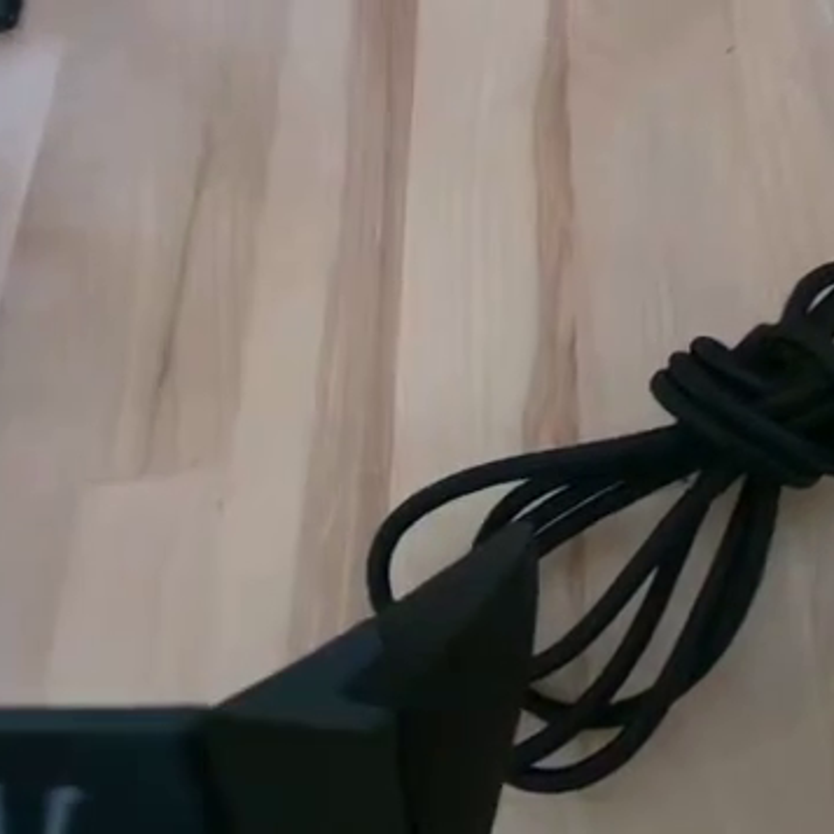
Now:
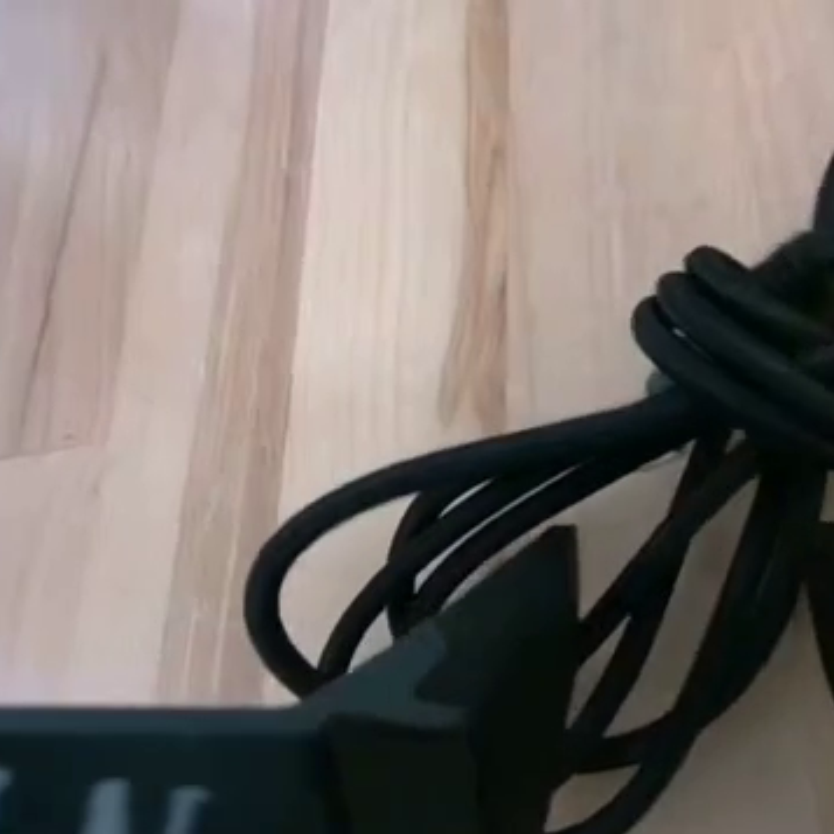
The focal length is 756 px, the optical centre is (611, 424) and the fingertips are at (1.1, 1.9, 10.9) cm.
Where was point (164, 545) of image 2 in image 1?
[287, 550]
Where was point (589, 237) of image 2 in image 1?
[643, 303]
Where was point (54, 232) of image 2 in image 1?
[171, 283]
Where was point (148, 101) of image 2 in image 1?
[252, 174]
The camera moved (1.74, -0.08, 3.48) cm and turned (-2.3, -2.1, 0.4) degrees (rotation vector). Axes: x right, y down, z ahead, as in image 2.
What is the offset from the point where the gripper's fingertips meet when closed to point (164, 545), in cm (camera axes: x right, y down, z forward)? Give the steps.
In image 1: (287, 550)
Lens distortion: small
Without the rotation = (287, 550) rotated by (2.3, 2.1, -0.4) degrees = (322, 519)
Shift in x = 322 - 164 = 158 px
Pixels from centre = 322 - 611 = -289 px
Depth = (focal length · move right - pixels from centre · move ahead) / shift = (756 · 1.74 - (-289) · 3.48) / 158 = (1315.44 - (-1005.72)) / 158 = 2321.16 / 158 = 14.7 cm
Right of the camera = (x - centre x) · depth / focal length = (164 - 611) · 14.7 / 756 = -8.7 cm
Down from the camera = (y - centre y) · depth / focal length = (545 - 424) · 14.7 / 756 = 2.4 cm
From the fingertips = (right, down, depth) - fingertips = (-8.7, 2.4, 14.7) - (1.1, 1.9, 10.9) = (-9.8, 0.5, 3.8) cm
Is that point where the fingertips would close? no
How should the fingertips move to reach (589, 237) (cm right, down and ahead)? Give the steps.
In image 1: (643, 303)
Lens distortion: small
Without the rotation = (643, 303) rotated by (2.3, 2.1, -0.4) degrees = (670, 271)
Shift in x = 670 - 589 = 81 px
Pixels from centre = 670 - 611 = 59 px
Depth = (focal length · move right - pixels from centre · move ahead) / shift = (756 · 1.74 - 59 · 3.48) / 81 = (1315.44 - 205.32) / 81 = 1110.12 / 81 = 13.7 cm
Right of the camera = (x - centre x) · depth / focal length = (589 - 611) · 13.7 / 756 = -0.4 cm
Down from the camera = (y - centre y) · depth / focal length = (237 - 424) · 13.7 / 756 = -3.4 cm
From the fingertips = (right, down, depth) - fingertips = (-0.4, -3.4, 13.7) - (1.1, 1.9, 10.9) = (-1.5, -5.3, 2.8) cm
Is that point where the fingertips would close? no
